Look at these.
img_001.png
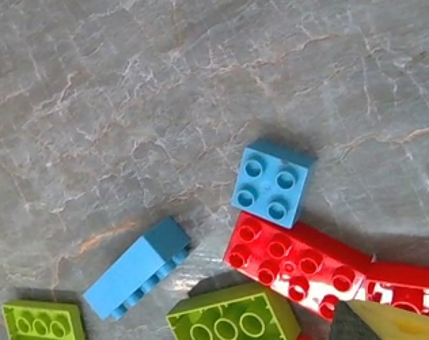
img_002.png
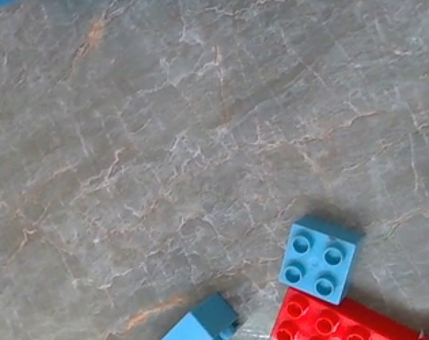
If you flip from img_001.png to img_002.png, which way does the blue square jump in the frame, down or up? Down.
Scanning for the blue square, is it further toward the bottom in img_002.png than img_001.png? Yes.
